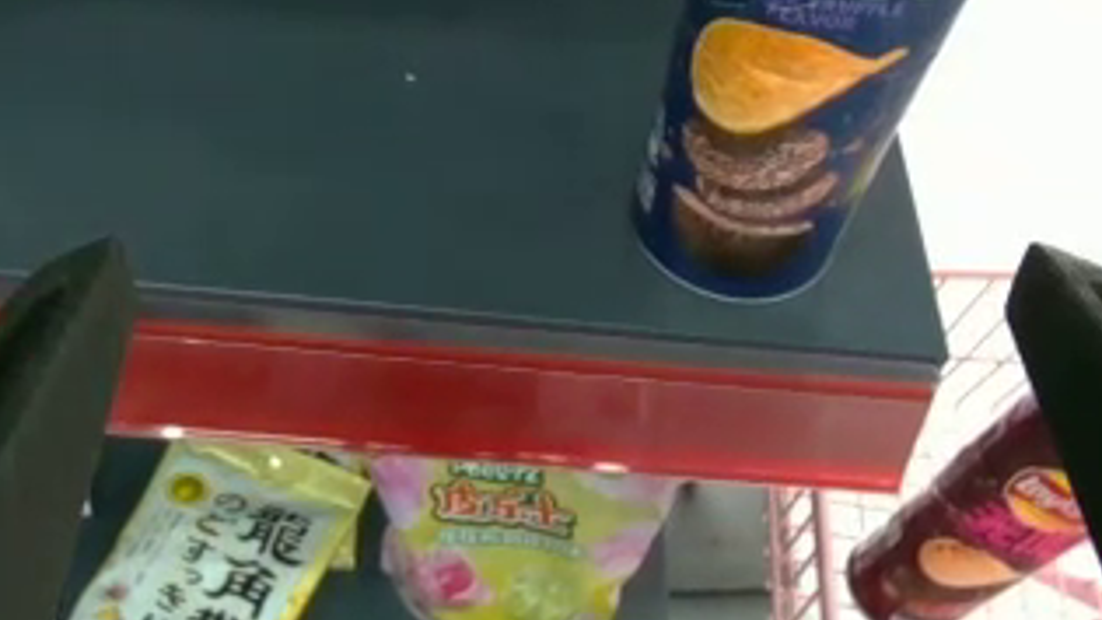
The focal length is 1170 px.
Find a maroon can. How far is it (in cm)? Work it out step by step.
Pixel: (991, 523)
Edges: (931, 485), (1008, 585)
Apparent size = sqrt((1008 - 931)^2 + (585 - 485)^2) = 126 px
Actual size: about 6.1 cm
Distance = focal length * actual size / apparent size = 1170 * 6.1 / 126 = 56.6 cm
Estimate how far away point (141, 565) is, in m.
0.696
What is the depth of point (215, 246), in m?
0.350
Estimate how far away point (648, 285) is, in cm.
35.1
